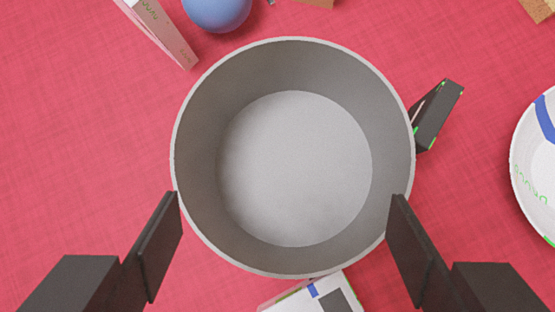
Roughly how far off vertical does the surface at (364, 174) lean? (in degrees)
90°
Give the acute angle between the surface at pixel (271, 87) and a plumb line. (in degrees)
5°
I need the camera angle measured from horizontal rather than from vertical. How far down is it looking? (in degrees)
81°
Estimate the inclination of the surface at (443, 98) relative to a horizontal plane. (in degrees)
0°
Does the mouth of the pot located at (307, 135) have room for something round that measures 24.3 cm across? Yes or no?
No
